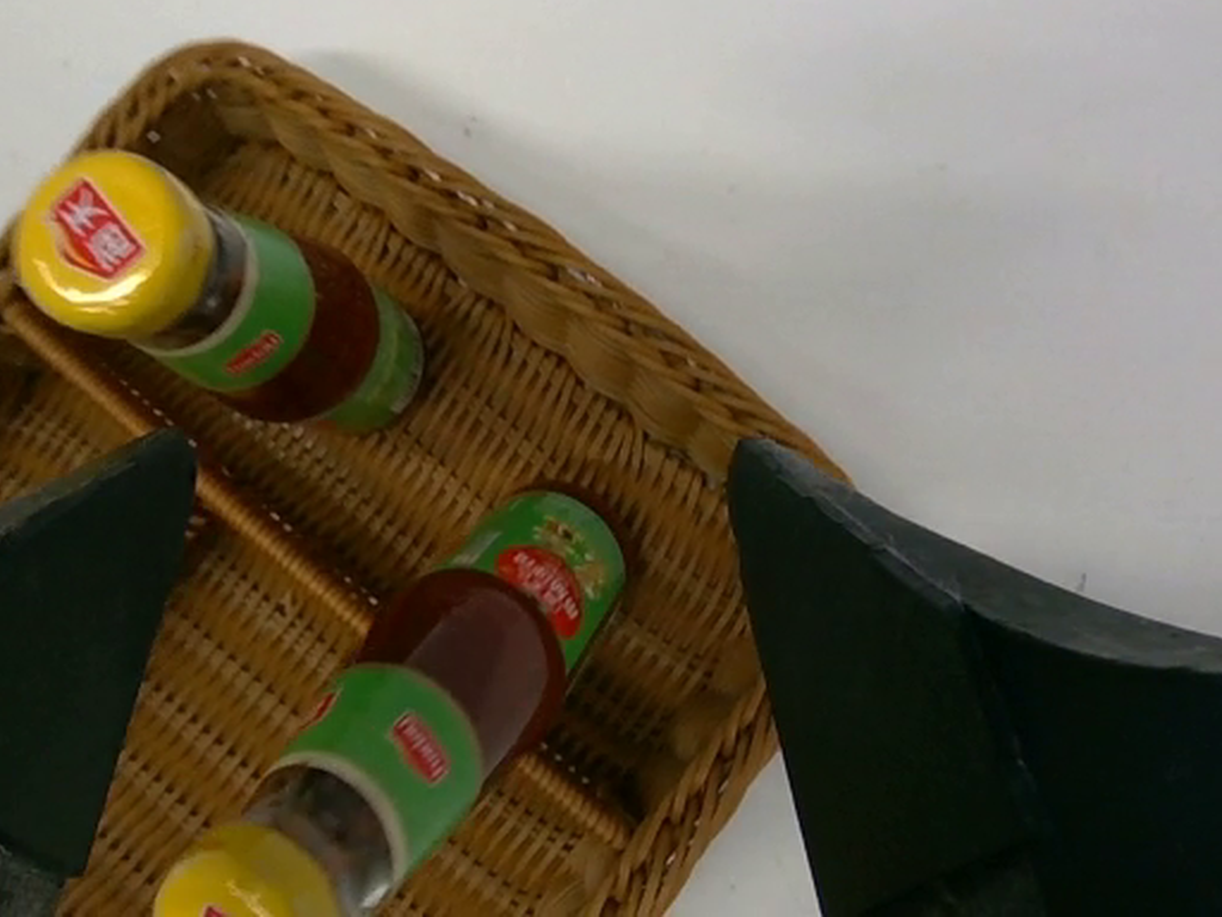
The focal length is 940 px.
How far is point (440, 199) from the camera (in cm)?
30.8
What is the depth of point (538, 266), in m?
0.303
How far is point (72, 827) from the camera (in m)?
0.109
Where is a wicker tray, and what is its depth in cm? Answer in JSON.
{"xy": [562, 378], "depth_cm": 34.4}
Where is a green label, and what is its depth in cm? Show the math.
Location: (387, 731)
Endpoints: (326, 695), (457, 821)
Apparent size = sqrt((457 - 326)^2 + (821 - 695)^2) = 182 px
Real size ≈ 3.8 cm
Distance = focal length * real size / apparent size = 940 * 3.8 / 182 = 19.6 cm
